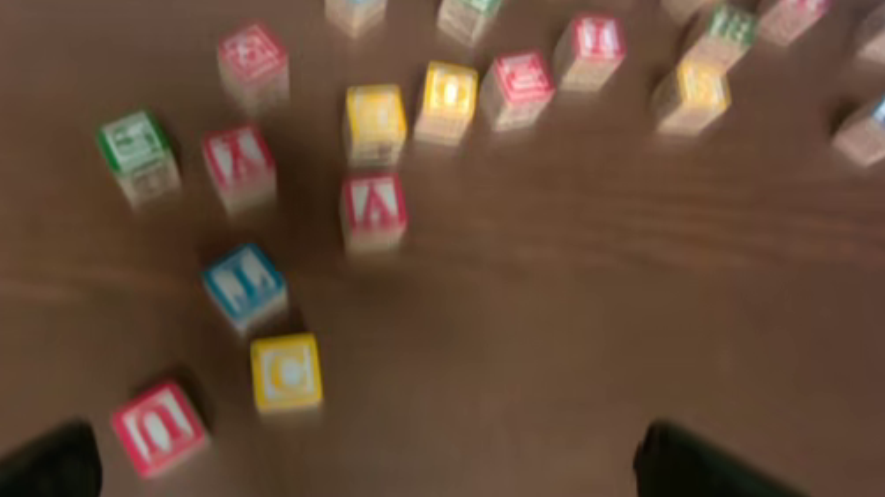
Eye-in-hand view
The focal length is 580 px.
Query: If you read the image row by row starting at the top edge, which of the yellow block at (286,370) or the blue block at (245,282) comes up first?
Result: the blue block
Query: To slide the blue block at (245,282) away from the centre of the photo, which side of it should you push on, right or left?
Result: right
